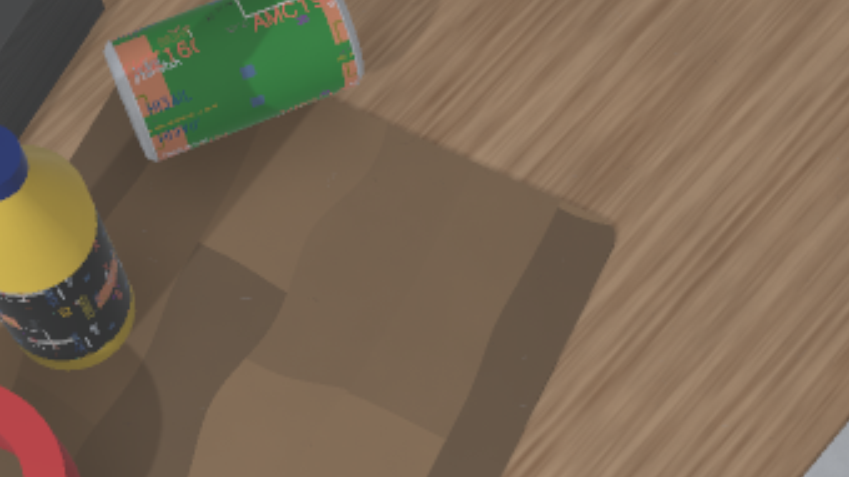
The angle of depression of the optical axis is 66°.
